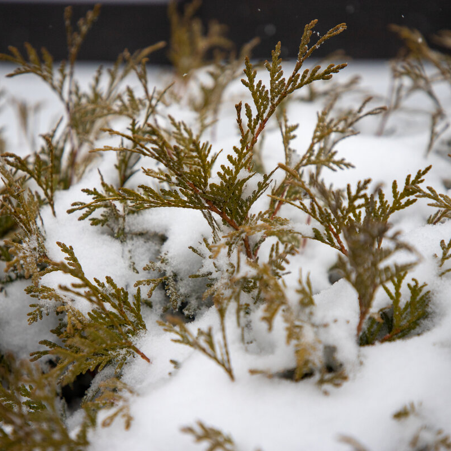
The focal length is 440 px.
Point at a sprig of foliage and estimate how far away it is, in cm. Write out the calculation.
Location: (98, 323)
Endpoints: (71, 246), (105, 366)
Apparent size = √((105 − 71)² + (366 − 246)²) = 125 px
Actual size ≈ 8.0 cm
Depth = focal length × actual size / apparent size = 440 × 8.0 / 125 = 28.2 cm
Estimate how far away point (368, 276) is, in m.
0.240
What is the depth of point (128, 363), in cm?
29.7
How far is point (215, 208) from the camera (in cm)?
28.6
